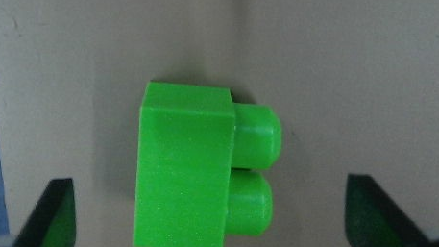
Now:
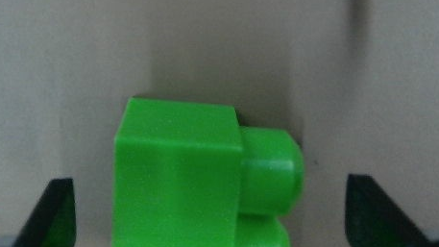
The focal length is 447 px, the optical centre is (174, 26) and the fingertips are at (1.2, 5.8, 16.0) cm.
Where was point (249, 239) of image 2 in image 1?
[240, 188]
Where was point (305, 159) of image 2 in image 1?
[284, 129]
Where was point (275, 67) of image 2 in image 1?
[260, 58]
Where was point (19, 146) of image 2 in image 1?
[60, 120]
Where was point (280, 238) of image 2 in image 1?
[264, 190]
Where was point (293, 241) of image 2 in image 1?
[275, 196]
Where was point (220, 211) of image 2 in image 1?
[217, 163]
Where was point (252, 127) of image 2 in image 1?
[242, 103]
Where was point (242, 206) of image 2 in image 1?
[234, 161]
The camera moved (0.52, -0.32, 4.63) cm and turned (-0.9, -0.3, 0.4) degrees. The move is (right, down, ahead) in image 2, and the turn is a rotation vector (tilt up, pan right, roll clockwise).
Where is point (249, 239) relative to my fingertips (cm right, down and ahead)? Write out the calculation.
Match in image 1: (240, 188)
Lens distortion: small
With the camera's turn undone = (240, 188) rotated by (0.9, 0.3, -0.4) degrees = (243, 180)
Disparity in y = 180 - 239 = -59 px
Pixels from centre = 180 - 26 = 154 px
Depth = (focal length · move down - pixels from centre · move ahead) / disparity = (447 · (-0.32) - 154 · 4.63) / (-59) = (-143.04 - 713.02) / (-59) = -856.06 / (-59) = 14.5 cm
Right of the camera = (x - centre x) · depth / focal length = (249 - 174) · 14.5 / 447 = 2.4 cm
Down from the camera = (y - centre y) · depth / focal length = (239 - 26) · 14.5 / 447 = 6.9 cm
From the fingertips = (right, down, depth) - fingertips = (2.4, 6.9, 14.5) - (1.2, 5.8, 16.0) = (1.2, 1.1, -1.5) cm
Between the fingers? maybe
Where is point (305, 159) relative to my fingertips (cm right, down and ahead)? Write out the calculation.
Match in image 1: (284, 129)
Lens distortion: small
With the camera's turn undone = (284, 129) rotated by (0.9, 0.3, -0.4) degrees = (287, 121)
Disparity in y = 121 - 159 = -38 px
Pixels from centre = 121 - 26 = 95 px
Depth = (focal length · move down - pixels from centre · move ahead) / disparity = (447 · (-0.32) - 95 · 4.63) / (-38) = (-143.04 - 439.85) / (-38) = -582.89 / (-38) = 15.3 cm
Right of the camera = (x - centre x) · depth / focal length = (305 - 174) · 15.3 / 447 = 4.5 cm
Down from the camera = (y - centre y) · depth / focal length = (159 - 26) · 15.3 / 447 = 4.6 cm
From the fingertips = (right, down, depth) - fingertips = (4.5, 4.6, 15.3) - (1.2, 5.8, 16.0) = (3.3, -1.2, -0.7) cm
Between the fingers? maybe
